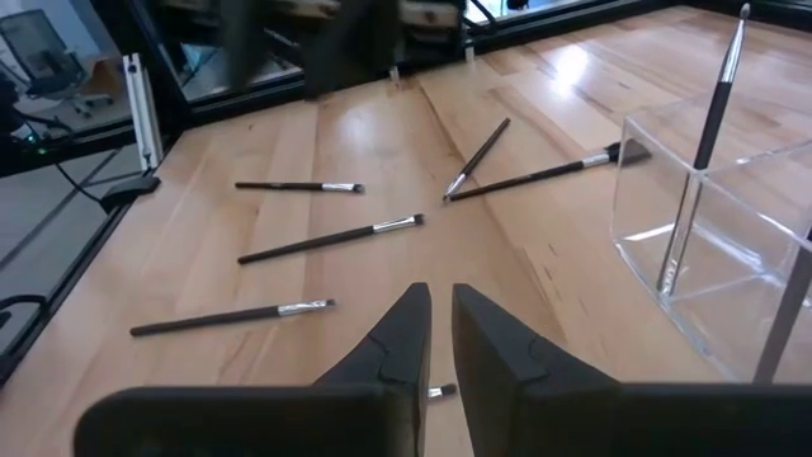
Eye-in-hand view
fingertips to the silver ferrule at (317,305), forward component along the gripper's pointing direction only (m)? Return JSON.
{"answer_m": 0.125}

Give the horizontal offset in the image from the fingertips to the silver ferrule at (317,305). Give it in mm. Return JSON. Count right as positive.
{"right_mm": -63}

